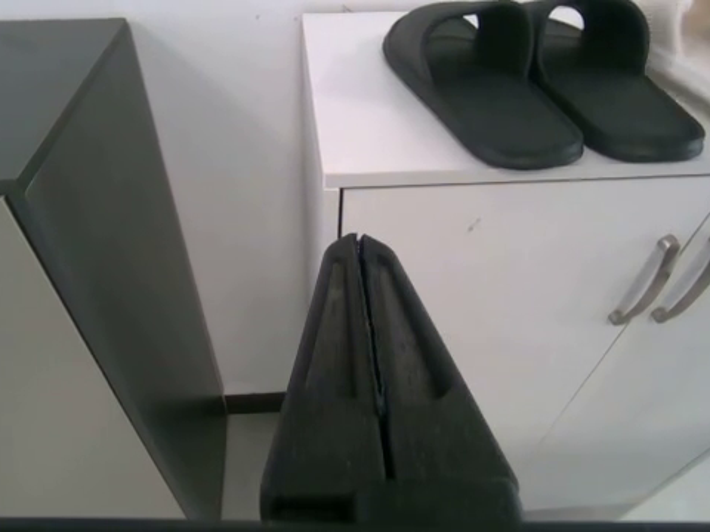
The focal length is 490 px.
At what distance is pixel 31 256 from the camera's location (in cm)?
25.5

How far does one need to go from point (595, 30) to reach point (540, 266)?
0.506 ft

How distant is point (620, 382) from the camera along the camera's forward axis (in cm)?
42.8

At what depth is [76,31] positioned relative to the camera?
1.171ft

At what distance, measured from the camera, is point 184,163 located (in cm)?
49.0

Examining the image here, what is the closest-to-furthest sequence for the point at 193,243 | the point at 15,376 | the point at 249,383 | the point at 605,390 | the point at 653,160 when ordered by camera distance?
1. the point at 653,160
2. the point at 15,376
3. the point at 605,390
4. the point at 193,243
5. the point at 249,383

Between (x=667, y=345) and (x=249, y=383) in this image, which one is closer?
(x=667, y=345)

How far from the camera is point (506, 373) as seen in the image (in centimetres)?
39.3

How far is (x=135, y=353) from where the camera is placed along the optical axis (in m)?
0.384

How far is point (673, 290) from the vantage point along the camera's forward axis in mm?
337

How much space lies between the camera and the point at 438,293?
0.311 meters

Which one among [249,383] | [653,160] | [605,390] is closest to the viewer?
[653,160]

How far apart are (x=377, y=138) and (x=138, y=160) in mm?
246

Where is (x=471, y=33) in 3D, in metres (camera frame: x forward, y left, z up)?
(0.338, -0.079, 0.159)

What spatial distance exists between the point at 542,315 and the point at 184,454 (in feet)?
1.376

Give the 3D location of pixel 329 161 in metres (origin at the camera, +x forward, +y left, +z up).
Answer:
(0.248, 0.014, 0.053)

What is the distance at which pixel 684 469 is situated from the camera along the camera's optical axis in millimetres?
612

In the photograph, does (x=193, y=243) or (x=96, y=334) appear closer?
(x=96, y=334)

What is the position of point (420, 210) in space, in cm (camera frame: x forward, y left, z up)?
(26.1, -3.4, 2.9)

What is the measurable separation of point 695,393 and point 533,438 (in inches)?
5.85

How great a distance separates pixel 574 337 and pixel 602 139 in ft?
0.542

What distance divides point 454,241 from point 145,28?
32.2 cm

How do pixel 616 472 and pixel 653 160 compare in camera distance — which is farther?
pixel 616 472
